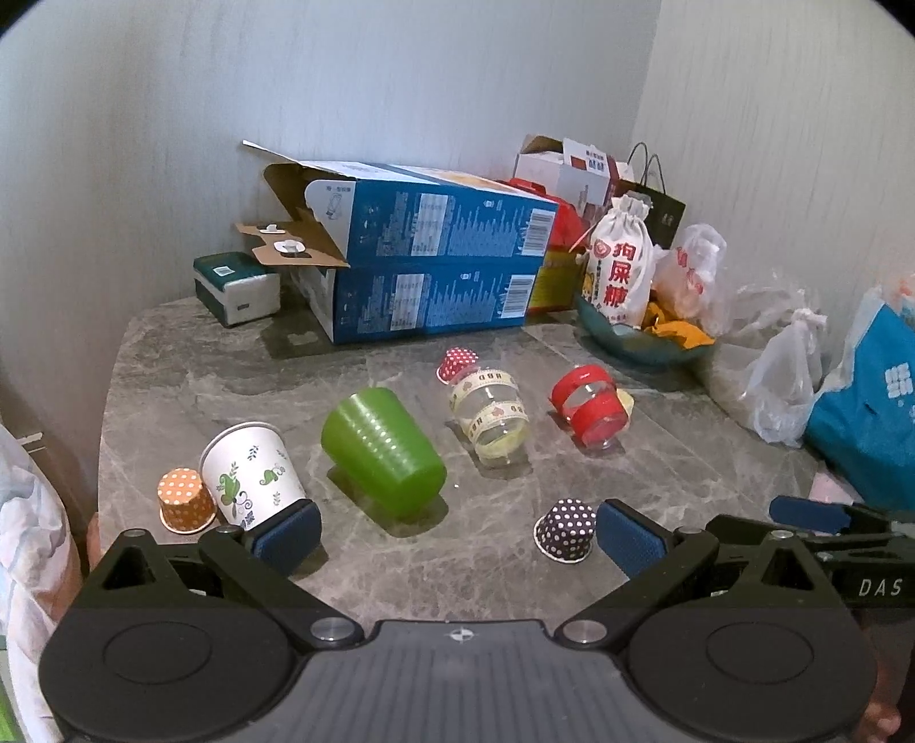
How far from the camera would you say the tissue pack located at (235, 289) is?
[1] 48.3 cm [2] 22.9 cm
1
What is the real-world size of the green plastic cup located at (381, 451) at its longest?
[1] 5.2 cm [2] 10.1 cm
2
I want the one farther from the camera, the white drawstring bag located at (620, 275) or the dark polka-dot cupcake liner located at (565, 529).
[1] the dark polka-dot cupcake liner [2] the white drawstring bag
2
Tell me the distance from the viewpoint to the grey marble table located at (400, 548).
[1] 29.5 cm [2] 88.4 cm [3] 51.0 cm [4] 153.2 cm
1
